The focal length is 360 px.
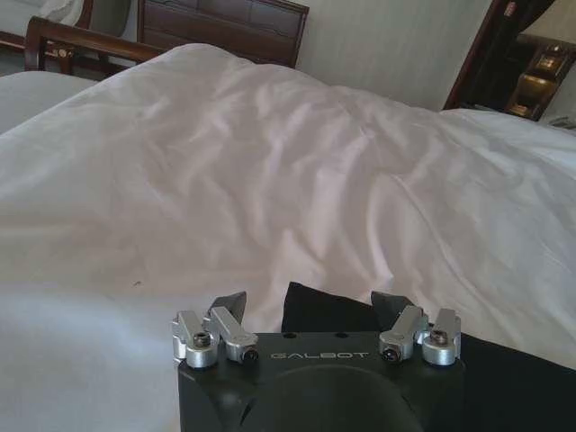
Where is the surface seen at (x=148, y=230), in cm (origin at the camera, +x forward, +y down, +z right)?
(28.3, 0.8, -11.3)

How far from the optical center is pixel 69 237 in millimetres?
238

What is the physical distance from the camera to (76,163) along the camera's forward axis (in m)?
0.308

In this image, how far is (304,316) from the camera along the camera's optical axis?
222 mm

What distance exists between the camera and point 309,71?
3.156m

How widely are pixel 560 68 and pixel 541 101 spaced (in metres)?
0.202

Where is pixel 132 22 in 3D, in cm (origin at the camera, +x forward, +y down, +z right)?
(266.2, -149.9, -118.7)

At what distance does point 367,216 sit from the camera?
40.6 centimetres

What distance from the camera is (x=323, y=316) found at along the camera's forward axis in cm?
22.4

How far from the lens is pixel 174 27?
2.470 m

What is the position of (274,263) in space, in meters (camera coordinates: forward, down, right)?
(0.307, 0.037, -0.013)

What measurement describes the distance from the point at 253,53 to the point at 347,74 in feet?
3.275

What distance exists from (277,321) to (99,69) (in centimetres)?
330.6

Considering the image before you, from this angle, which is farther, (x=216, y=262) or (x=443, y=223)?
(x=443, y=223)

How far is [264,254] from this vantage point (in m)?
0.317

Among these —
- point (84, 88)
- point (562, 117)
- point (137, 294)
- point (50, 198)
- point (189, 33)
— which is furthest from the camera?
point (189, 33)

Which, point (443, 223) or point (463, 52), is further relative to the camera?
point (463, 52)

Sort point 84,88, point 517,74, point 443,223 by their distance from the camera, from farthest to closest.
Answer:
point 517,74 → point 84,88 → point 443,223

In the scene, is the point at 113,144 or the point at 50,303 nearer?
the point at 50,303

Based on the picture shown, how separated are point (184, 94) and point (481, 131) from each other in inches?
39.19

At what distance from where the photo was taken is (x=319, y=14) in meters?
2.937

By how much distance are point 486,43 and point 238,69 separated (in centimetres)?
295.5

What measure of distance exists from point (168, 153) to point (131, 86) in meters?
0.246
